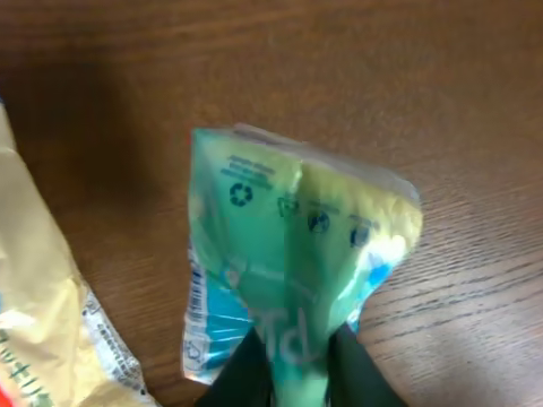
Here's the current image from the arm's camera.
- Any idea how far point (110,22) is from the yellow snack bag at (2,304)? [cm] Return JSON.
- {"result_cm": 11.7}
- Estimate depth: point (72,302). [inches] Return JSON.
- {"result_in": 5.4}
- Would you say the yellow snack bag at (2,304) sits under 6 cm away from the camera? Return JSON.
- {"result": false}
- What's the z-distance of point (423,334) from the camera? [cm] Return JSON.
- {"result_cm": 19.9}
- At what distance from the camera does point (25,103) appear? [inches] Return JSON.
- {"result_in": 6.3}
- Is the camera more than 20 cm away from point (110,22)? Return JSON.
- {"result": false}
